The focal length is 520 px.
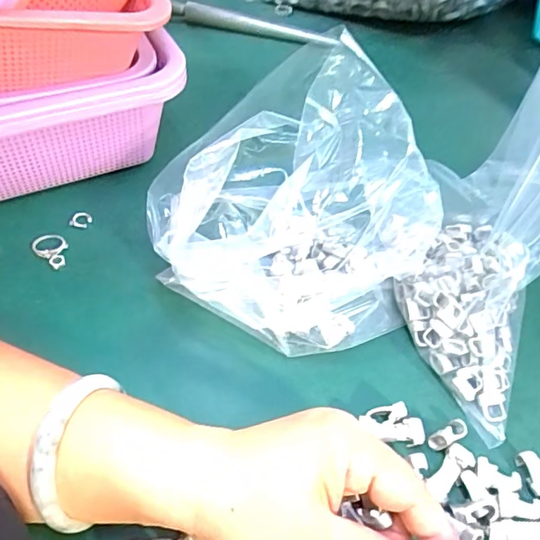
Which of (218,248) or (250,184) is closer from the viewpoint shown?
(218,248)

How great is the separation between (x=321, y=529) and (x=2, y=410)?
145 millimetres

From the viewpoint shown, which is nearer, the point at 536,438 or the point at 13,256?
the point at 536,438

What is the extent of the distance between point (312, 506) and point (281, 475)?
0.02 m

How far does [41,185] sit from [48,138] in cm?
6.0

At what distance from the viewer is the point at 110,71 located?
364 mm

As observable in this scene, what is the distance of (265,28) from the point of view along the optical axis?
0.59 meters

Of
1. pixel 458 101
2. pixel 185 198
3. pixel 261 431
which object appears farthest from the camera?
pixel 458 101

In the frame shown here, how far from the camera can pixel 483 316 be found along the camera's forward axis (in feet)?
1.11

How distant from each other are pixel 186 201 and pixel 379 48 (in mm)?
407

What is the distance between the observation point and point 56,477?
217 millimetres

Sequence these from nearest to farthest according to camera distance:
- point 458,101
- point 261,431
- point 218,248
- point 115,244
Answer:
point 261,431, point 218,248, point 115,244, point 458,101

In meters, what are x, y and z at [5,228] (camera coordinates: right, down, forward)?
(-0.192, -0.031, 0.380)

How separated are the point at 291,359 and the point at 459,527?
5.05 inches

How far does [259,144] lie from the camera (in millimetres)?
363

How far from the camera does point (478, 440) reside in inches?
11.85

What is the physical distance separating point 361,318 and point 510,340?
9.6 cm

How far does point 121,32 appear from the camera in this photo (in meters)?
0.33

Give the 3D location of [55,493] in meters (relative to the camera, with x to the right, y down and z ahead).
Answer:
(-0.089, 0.093, 0.217)

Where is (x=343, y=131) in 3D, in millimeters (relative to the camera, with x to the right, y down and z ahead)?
(43, -81, 304)

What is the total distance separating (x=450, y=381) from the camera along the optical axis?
1.048 feet

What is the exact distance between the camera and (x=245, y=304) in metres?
0.31
